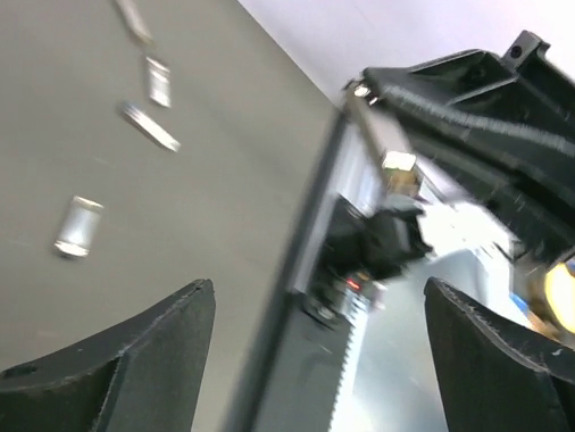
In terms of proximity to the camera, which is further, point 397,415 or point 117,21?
point 397,415

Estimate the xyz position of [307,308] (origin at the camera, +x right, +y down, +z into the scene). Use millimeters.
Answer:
(26, 120, 572)

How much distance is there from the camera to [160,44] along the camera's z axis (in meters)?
0.536

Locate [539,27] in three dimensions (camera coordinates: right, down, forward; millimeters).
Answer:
(349, -261, 599)

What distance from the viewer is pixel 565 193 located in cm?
18.4

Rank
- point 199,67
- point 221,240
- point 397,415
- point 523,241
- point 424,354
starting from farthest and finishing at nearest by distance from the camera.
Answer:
1. point 424,354
2. point 397,415
3. point 199,67
4. point 221,240
5. point 523,241

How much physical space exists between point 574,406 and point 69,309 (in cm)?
40.9

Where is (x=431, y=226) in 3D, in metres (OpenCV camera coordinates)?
(0.173, 0.013, 0.524)

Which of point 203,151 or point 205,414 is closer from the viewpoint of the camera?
point 205,414

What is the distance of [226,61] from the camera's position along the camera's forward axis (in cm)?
60.4

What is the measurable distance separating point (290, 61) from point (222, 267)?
36.4cm

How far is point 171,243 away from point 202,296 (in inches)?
13.90

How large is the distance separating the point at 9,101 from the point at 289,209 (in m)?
0.335

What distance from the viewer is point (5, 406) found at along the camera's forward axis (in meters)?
0.054

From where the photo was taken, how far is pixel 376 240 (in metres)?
0.534

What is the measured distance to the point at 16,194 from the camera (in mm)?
389

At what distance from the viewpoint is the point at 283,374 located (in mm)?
525

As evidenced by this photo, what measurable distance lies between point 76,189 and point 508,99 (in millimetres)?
373

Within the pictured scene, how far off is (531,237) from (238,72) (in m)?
0.497

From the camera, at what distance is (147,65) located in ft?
1.691

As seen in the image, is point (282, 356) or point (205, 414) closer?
point (205, 414)

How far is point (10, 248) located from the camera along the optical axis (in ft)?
1.232

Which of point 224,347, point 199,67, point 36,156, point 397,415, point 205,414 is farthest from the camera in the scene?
point 397,415
